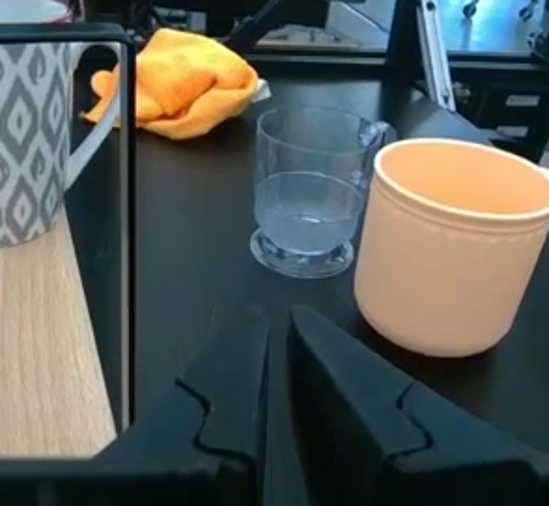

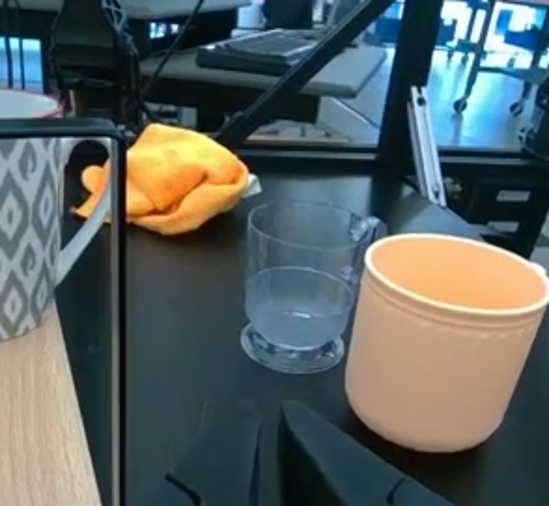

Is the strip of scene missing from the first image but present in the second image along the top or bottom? top
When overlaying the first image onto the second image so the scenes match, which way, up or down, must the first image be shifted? down
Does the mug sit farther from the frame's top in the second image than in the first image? yes
